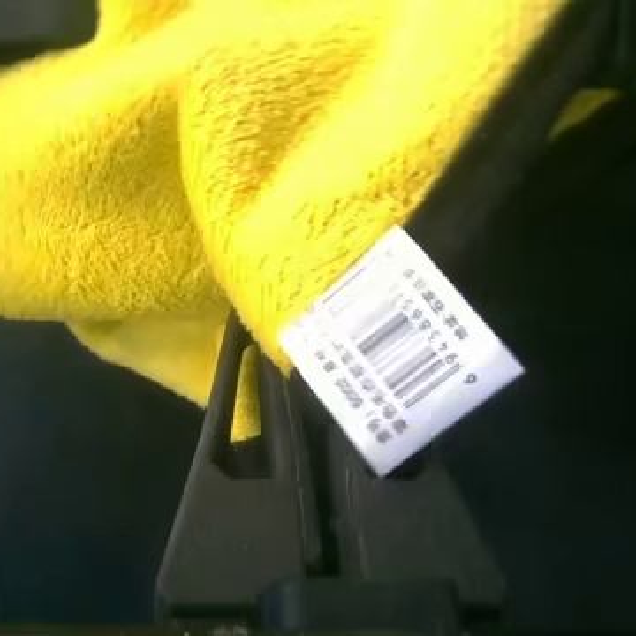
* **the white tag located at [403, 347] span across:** 2.3 cm.
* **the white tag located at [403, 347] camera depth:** 7.7 cm.
